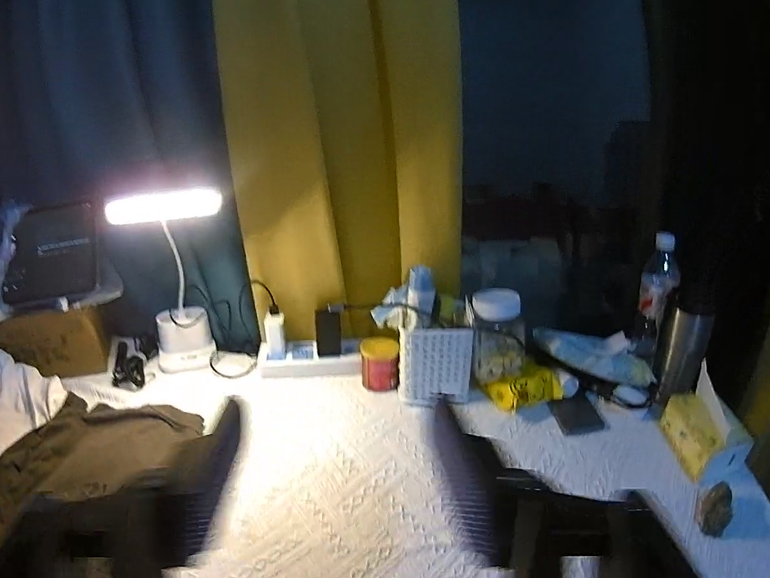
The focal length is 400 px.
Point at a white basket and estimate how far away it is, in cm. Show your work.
Position in the image: (433, 357)
Opposite edges: (399, 366), (471, 366)
Span in the image = 471 − 399 = 72 px
Actual span ≈ 9.6 cm
Depth = focal length × actual span / span in the image = 400 × 9.6 / 72 = 53.3 cm
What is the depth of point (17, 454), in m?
0.358
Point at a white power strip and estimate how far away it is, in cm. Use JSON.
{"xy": [300, 360], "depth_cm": 60.5}
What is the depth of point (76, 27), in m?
0.435
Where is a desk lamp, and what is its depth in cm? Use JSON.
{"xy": [186, 339], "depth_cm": 64.2}
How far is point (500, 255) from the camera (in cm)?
71.5
